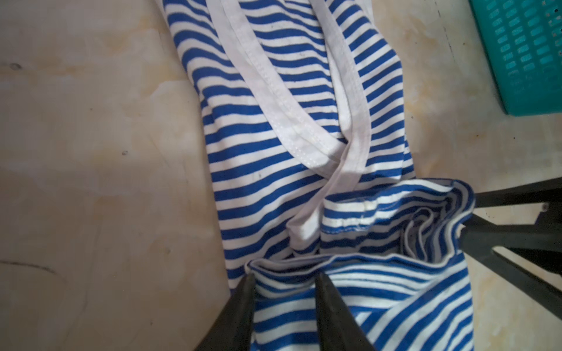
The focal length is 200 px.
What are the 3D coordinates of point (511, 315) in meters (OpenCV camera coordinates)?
(0.245, 0.142, 0.210)

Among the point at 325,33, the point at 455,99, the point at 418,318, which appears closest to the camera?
the point at 418,318

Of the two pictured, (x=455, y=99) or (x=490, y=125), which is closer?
(x=455, y=99)

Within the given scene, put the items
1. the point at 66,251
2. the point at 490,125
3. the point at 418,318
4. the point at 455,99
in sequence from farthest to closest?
1. the point at 490,125
2. the point at 455,99
3. the point at 418,318
4. the point at 66,251

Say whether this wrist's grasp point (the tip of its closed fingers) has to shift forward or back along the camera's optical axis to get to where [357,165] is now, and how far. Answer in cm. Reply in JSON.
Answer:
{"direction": "forward", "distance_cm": 3.2}

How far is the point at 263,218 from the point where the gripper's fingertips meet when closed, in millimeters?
32

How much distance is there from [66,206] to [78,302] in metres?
0.038

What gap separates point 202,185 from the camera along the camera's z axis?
10.6 centimetres

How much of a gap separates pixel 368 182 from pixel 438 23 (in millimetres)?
229

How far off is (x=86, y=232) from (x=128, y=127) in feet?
0.155

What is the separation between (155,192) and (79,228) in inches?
1.22

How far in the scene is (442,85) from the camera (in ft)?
0.696

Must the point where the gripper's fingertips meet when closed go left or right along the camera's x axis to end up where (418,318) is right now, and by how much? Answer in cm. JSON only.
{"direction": "right", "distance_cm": 7.6}

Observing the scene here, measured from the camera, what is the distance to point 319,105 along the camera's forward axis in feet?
0.441

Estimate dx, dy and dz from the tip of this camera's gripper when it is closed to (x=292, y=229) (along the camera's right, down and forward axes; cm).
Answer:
(0.5, -2.2, 1.2)

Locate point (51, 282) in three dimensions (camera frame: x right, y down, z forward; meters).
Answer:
(-0.093, 0.041, 0.079)

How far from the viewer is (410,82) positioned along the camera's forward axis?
7.48 inches

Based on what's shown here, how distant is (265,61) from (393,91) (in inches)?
3.50

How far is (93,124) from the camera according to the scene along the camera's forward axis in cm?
9.1

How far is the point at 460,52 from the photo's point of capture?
0.238m

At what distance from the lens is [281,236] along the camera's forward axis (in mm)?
112

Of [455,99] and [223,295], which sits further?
[455,99]

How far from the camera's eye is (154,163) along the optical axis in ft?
0.322

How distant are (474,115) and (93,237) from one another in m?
0.353

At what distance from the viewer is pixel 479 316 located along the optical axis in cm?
18.8

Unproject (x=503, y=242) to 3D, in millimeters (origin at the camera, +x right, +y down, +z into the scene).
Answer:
(133, 39, 118)

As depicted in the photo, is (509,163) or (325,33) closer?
(325,33)
